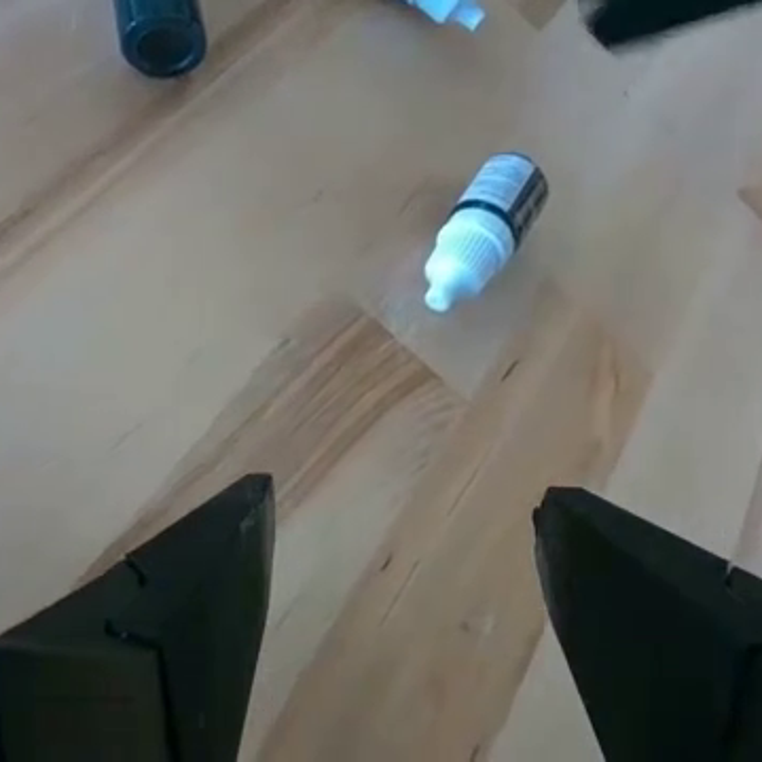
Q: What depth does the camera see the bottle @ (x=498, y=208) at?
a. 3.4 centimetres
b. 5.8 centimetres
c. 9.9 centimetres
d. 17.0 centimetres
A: d
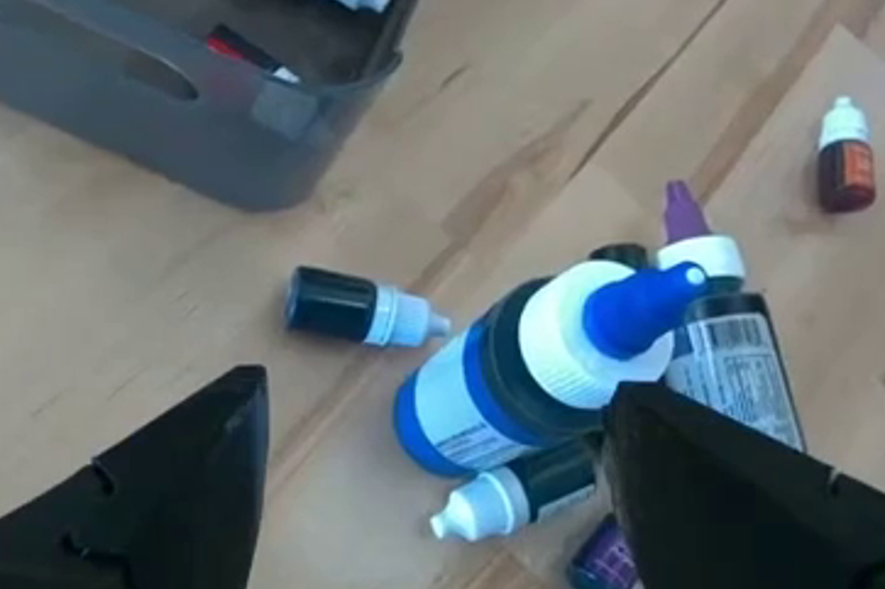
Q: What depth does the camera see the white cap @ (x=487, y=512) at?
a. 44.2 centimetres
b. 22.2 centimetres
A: b
